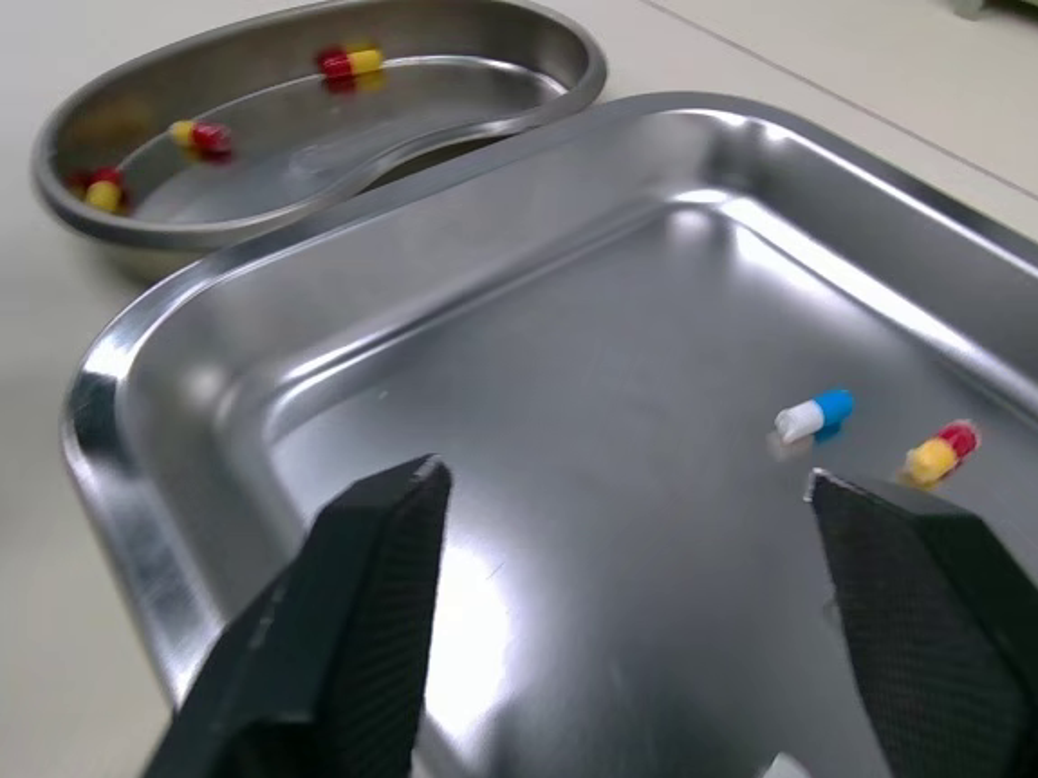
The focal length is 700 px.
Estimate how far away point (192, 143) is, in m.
0.233
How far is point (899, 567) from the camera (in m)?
0.077
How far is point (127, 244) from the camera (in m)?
0.174
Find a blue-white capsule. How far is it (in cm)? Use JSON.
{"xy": [833, 407], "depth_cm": 16.6}
